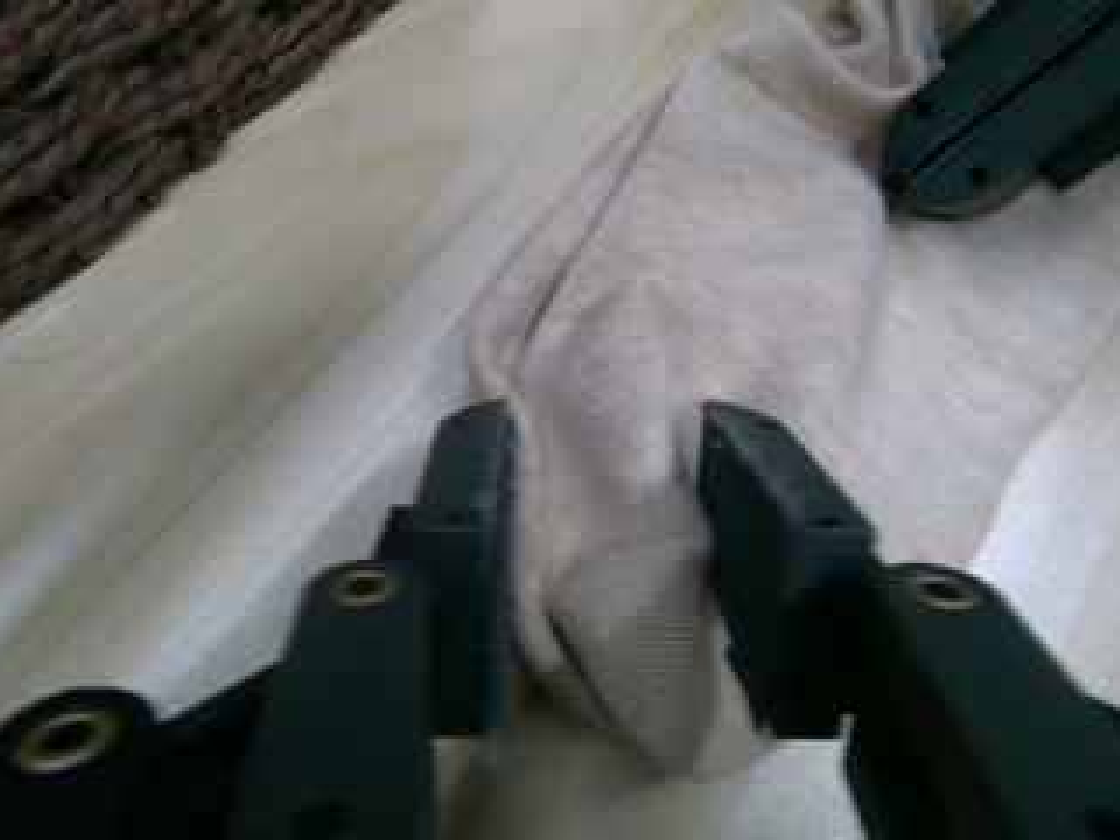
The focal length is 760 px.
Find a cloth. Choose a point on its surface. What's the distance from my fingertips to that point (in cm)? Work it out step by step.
Where the fingertips would meet: at (603, 471), depth ~ 11.4 cm
Cloth: at (722, 278), depth ~ 10.4 cm
Ahead = object depth - fingertip depth = 10.4 - 11.4 = -1.0 cm
Right of the fingertips ~ 1.5 cm
Down from the fingertips ~ -2.7 cm
Straight-line distance = sqrt(ahead**2 + right**2 + down**2) = sqrt((-1.0)**2 + 1.5**2 + (-2.7)**2) = 3.2 cm
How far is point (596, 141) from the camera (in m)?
0.144
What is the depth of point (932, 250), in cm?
13.4
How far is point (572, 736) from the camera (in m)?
0.103
